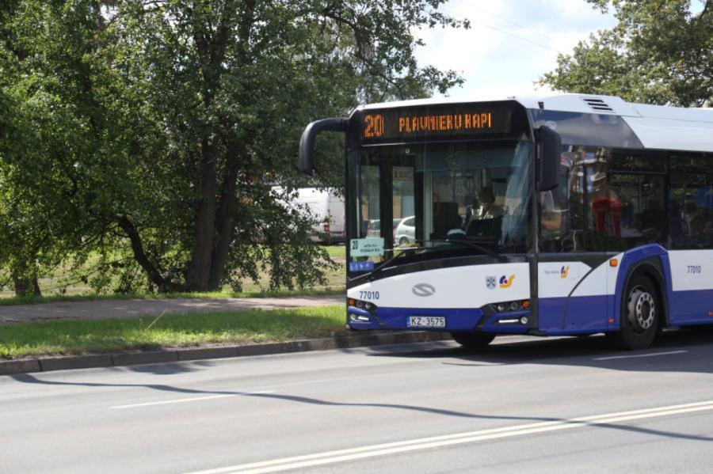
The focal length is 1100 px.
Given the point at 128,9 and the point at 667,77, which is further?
the point at 667,77

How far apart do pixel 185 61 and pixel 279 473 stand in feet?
65.6

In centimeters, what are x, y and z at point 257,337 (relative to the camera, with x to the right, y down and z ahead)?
(-138, 139, 1527)

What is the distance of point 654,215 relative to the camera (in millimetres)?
14773

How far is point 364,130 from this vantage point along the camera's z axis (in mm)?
14109

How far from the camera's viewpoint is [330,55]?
94.3 ft

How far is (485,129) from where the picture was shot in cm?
1332

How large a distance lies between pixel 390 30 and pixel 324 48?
10.6 feet

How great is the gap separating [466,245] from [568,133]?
2013 mm

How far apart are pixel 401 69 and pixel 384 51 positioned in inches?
25.8

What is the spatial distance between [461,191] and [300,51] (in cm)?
1341

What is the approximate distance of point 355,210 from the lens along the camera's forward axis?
14070 millimetres

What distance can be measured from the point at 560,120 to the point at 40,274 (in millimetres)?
17375

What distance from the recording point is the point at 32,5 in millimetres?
24781

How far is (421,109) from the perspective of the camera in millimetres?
13734

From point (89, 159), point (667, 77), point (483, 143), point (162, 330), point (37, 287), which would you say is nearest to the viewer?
point (483, 143)

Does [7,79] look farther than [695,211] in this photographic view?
Yes

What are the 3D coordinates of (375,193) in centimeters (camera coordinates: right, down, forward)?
(24, -55, 1384)

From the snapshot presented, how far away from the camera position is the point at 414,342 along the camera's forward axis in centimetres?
1645

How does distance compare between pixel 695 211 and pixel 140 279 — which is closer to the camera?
pixel 695 211

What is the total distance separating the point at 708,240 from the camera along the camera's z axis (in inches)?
620

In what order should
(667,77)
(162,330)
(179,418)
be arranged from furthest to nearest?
(667,77)
(162,330)
(179,418)

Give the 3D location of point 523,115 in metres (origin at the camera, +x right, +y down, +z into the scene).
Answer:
(1.99, -1.45, 13.20)
